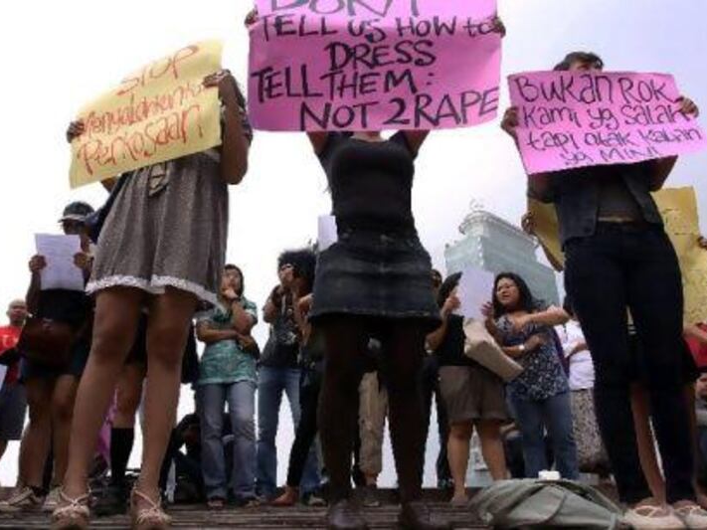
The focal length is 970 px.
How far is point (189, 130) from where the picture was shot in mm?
3570

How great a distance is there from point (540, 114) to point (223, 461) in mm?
3019

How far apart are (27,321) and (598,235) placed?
10.4ft

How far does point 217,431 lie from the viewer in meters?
6.01

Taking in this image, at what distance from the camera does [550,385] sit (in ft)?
19.2

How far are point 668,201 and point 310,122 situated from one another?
1.83m

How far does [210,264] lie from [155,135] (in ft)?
1.91

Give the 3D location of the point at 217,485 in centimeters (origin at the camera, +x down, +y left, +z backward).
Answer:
(134, 83, -589)

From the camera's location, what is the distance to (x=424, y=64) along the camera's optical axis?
13.9ft

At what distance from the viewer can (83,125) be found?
157 inches

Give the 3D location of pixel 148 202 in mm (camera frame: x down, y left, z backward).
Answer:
(-225, 737, -3496)

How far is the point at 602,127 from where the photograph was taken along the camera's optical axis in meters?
4.25

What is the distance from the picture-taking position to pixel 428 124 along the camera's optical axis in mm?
3980

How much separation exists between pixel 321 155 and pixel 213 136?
19.6 inches

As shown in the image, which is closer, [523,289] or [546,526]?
[546,526]

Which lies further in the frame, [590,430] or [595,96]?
[590,430]

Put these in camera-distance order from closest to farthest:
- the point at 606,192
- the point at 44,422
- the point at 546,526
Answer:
the point at 546,526 < the point at 606,192 < the point at 44,422

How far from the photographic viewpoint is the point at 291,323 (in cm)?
659

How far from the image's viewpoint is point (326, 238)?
4.91 m

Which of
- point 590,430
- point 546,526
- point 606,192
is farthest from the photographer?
point 590,430

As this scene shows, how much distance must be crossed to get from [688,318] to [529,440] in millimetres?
1771

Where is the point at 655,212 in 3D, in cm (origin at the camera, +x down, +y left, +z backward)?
(-20, -116, -371)

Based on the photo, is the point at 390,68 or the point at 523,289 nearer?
the point at 390,68
